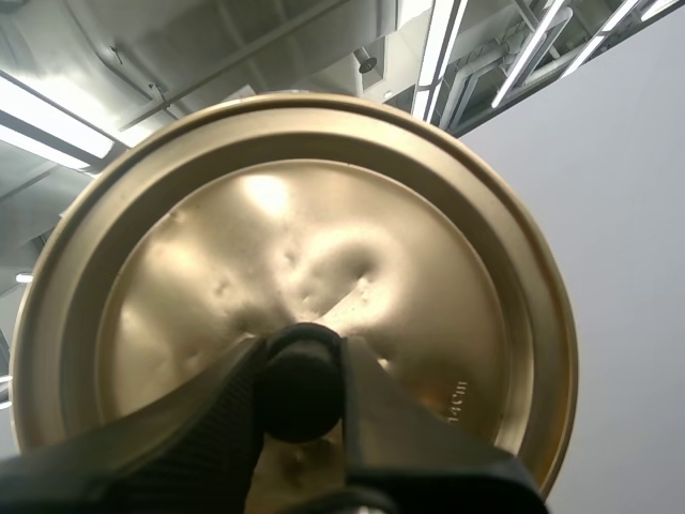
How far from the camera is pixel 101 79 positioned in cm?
195.5

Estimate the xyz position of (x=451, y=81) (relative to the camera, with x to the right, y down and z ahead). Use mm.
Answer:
(882, -1498, 3601)

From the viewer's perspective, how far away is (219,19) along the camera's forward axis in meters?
1.94

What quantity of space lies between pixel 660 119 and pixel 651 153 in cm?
4.6

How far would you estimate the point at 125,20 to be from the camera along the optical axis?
1775 mm

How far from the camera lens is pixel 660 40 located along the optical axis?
1.750 feet

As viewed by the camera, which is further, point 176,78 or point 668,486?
point 176,78

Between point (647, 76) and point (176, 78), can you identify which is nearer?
point (647, 76)

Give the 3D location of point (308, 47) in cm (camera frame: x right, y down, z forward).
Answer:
(-22.1, -111.2, 222.8)

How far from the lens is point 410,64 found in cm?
310.4

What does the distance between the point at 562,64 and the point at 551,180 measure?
3578 millimetres

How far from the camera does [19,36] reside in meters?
1.72

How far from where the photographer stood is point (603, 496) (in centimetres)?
48.0

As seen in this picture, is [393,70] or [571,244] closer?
[571,244]

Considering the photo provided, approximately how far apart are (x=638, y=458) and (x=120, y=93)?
2.39 metres

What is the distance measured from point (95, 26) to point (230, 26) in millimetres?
572

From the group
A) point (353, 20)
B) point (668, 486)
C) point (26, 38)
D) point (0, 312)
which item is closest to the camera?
point (668, 486)

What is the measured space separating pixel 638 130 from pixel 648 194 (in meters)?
0.09

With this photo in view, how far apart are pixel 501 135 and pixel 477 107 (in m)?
3.78

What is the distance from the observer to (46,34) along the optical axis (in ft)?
5.68

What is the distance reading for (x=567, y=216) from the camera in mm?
537

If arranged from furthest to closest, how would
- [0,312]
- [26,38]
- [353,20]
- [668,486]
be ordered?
[0,312] > [353,20] > [26,38] > [668,486]

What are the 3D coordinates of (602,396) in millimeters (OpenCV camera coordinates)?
(304, 172, 495)
